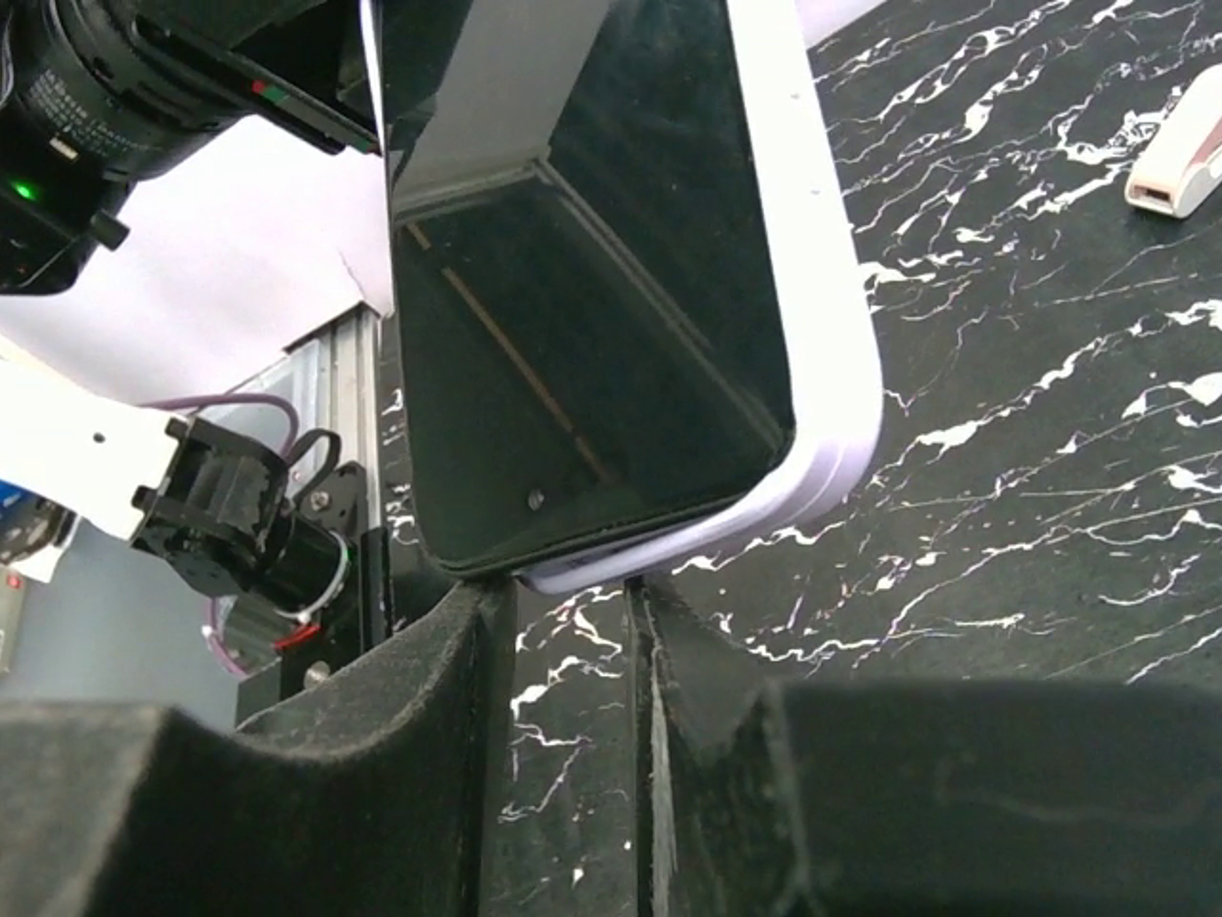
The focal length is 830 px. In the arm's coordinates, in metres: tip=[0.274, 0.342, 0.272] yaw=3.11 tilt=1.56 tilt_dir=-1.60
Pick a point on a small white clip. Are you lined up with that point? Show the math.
Small white clip: at (1198, 148)
Going straight down, the gripper lands at: (568, 564)
Error right in the picture ≈ 0.220 m
Error up in the picture ≈ 0.278 m
Picture right, in the arm's axes = (cos(yaw), sin(yaw)) = (cos(3.11), sin(3.11)) = (-1.000, 0.032)
Picture up, in the arm's axes = (-sin(yaw), cos(yaw)) = (-0.032, -1.000)
Move = error right × picture right + error up × picture up = 0.220 × (-1.000, 0.032) + 0.278 × (-0.032, -1.000) = (-0.229, -0.271) m
Goal = tip + move = (0.274, 0.342) + (-0.229, -0.271) = (0.045, 0.071) m
Distance to move = √((-0.229)² + (-0.271)²) = 0.355 m
Lined up (within 0.02 m)? 0.355 ≥ 0.02, so no
